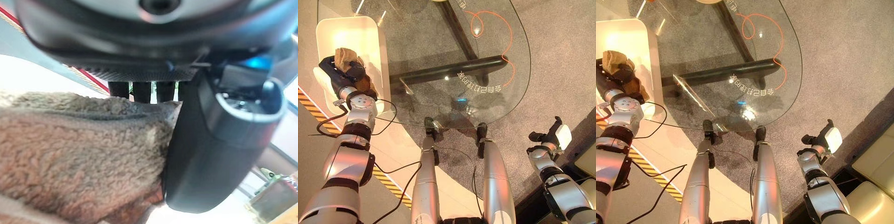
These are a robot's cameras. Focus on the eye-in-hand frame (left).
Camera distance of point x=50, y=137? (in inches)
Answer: 2.7
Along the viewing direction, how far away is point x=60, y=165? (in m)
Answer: 0.072
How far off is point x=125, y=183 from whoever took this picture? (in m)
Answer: 0.078
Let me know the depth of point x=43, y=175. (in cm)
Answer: 7.0
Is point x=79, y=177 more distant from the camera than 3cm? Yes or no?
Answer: Yes
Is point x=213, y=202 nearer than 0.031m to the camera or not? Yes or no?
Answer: No
